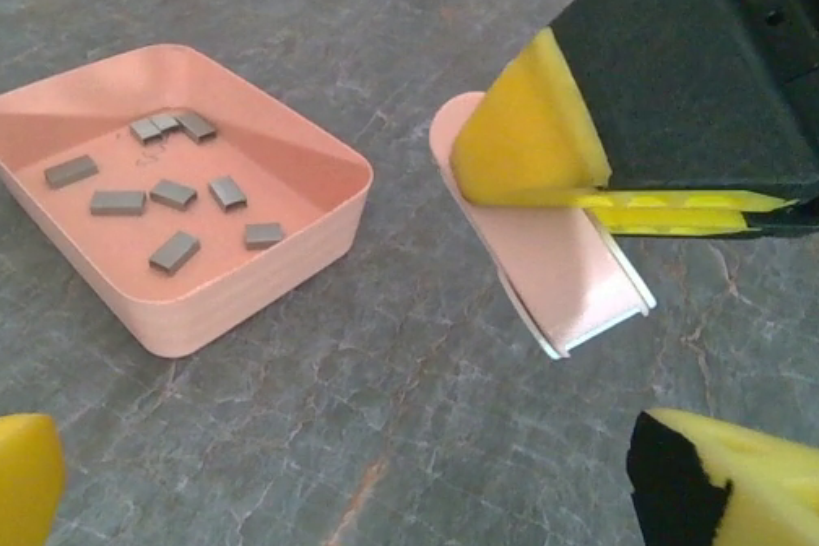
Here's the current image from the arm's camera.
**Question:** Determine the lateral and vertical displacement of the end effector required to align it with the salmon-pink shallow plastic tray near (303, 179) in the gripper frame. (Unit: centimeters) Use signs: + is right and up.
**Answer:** [-1.9, -6.2]

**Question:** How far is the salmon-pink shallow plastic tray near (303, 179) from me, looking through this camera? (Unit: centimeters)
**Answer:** 34.1

